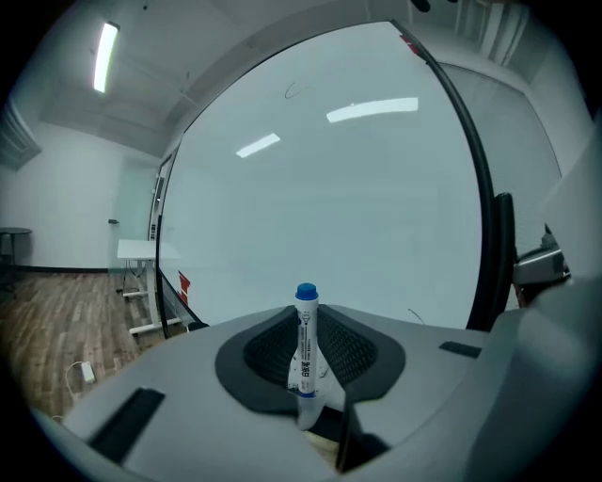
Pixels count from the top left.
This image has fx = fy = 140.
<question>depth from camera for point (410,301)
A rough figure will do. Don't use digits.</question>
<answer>eleven centimetres</answer>
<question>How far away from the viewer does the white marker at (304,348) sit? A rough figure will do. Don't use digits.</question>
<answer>ten centimetres</answer>
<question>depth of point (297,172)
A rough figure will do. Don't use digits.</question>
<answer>nineteen centimetres</answer>
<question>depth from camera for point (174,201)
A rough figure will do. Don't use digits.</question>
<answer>forty-nine centimetres</answer>
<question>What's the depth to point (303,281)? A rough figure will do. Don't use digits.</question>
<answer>seventeen centimetres</answer>
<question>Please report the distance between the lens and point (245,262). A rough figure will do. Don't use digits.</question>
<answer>twenty-three centimetres</answer>
